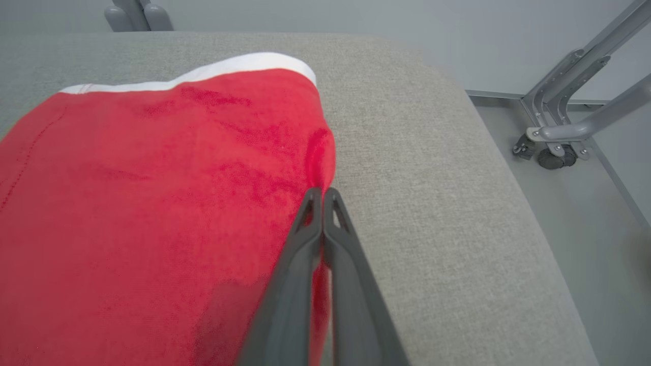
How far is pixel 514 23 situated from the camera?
0.555m

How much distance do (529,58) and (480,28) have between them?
0.748ft

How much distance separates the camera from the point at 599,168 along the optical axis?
716 millimetres

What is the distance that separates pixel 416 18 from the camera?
0.521 metres

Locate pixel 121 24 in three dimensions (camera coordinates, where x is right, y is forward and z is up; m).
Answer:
(-0.376, 0.445, 0.291)

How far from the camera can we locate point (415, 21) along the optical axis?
0.527m

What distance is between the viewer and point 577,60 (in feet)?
2.207

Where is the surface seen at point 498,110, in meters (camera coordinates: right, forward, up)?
(0.570, 0.789, 0.227)

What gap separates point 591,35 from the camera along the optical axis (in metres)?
0.605

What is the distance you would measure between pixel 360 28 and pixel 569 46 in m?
0.598

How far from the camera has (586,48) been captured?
64.3 cm

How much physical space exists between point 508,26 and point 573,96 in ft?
1.589

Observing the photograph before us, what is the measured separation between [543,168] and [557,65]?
0.303m

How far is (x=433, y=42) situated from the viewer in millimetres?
579

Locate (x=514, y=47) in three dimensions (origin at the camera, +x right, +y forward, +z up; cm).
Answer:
(49.5, 61.6, 34.4)

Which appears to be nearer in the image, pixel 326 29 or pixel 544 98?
pixel 326 29

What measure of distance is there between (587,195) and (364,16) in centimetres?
78.1

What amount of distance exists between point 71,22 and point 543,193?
1.143 m

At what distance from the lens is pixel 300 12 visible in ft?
1.589

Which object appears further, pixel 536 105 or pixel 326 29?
pixel 536 105
